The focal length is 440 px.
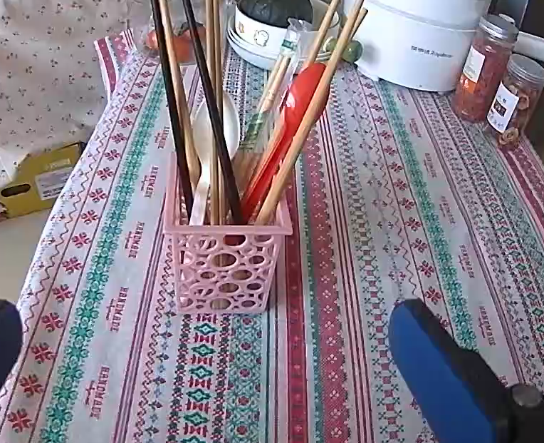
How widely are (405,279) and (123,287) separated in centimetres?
23.6

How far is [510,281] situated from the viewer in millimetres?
379

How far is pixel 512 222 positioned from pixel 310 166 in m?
0.238

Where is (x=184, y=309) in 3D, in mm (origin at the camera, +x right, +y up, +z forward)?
(-64, -66, 315)

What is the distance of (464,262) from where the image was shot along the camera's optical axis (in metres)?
0.388

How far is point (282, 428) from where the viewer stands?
0.269 meters

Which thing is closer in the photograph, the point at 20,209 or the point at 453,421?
the point at 453,421

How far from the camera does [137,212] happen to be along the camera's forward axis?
0.380 meters

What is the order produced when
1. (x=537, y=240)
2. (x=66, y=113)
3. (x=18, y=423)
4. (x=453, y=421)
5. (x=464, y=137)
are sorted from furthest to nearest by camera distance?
(x=66, y=113) → (x=464, y=137) → (x=537, y=240) → (x=18, y=423) → (x=453, y=421)

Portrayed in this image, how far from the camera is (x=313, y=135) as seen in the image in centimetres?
49.2

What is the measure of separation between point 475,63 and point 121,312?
514 mm

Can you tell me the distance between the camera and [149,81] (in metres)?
0.525

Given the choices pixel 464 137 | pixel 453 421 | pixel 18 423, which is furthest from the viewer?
pixel 464 137

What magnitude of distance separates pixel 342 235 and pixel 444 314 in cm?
11.8

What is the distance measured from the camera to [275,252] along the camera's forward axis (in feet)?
0.908

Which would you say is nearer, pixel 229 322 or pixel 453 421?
pixel 453 421

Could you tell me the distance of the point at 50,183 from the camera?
0.713 meters

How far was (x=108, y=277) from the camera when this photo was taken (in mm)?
329

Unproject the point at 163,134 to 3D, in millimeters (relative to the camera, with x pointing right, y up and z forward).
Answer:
(-116, 93, 455)

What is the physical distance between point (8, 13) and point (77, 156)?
0.916 ft

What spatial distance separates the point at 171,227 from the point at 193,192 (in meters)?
0.055

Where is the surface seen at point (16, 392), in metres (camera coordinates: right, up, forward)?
(-0.168, -0.122, 0.245)
